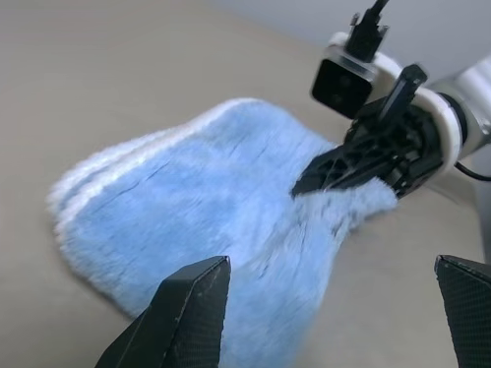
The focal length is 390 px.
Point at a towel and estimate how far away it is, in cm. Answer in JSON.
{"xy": [170, 199], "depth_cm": 19.1}
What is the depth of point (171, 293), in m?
0.07
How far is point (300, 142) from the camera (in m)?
0.29
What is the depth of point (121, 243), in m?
0.17
